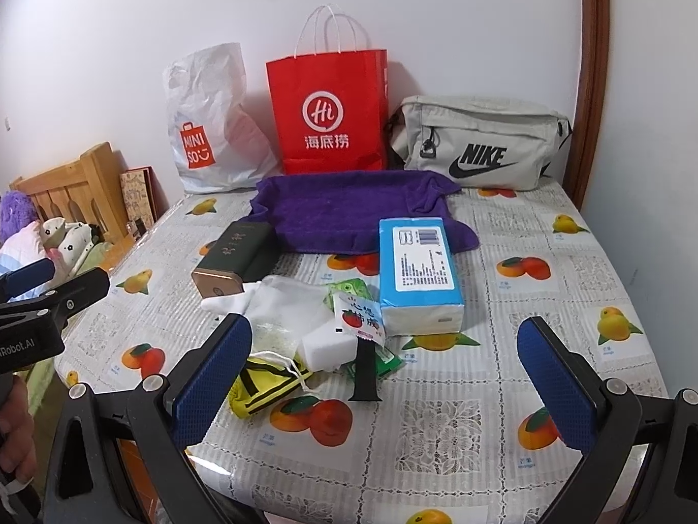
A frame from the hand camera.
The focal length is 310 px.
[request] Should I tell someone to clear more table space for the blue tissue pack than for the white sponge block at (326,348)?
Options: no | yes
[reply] yes
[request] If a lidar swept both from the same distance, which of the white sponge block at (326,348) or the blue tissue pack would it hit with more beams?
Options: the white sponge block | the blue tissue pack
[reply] the blue tissue pack
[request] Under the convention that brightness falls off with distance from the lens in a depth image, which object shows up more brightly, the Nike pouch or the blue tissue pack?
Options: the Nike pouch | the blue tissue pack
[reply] the blue tissue pack
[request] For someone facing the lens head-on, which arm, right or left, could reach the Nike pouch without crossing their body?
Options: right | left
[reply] left
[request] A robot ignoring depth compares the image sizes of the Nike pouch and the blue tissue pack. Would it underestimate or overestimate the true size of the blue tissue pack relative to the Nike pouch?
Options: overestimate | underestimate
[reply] overestimate
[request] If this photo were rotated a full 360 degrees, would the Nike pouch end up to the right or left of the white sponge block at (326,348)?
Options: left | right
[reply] right
